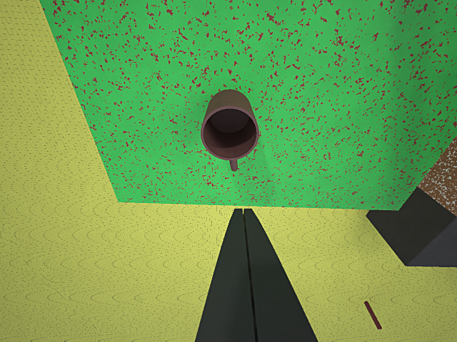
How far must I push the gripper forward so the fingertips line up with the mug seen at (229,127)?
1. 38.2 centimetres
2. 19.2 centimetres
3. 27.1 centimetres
2.
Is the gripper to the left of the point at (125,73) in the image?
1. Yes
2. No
2.
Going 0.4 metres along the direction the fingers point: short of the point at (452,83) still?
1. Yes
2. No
2.
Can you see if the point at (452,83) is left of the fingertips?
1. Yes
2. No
2.
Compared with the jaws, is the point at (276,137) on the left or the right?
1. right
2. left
1.
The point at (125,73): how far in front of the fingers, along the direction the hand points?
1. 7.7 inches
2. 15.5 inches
1.
